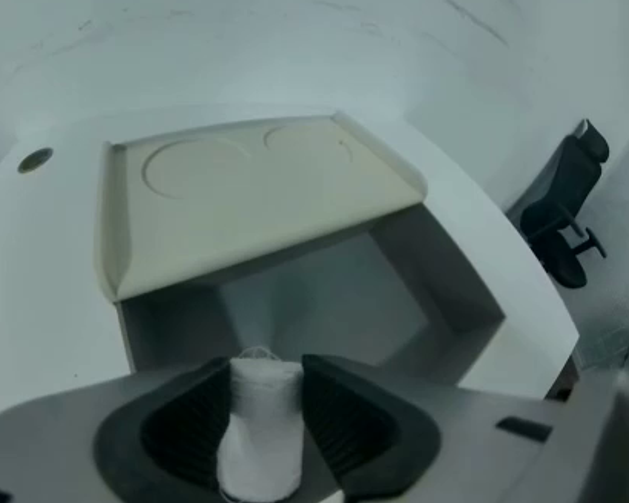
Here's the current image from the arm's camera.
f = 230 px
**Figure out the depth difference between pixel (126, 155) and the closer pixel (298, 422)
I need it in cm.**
3.7 cm

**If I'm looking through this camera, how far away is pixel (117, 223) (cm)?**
10.3 cm

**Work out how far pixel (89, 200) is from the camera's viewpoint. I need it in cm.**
17.7 cm

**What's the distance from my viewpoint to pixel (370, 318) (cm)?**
18.8 cm

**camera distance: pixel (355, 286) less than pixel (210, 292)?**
no

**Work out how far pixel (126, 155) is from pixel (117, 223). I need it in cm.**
7.4 cm

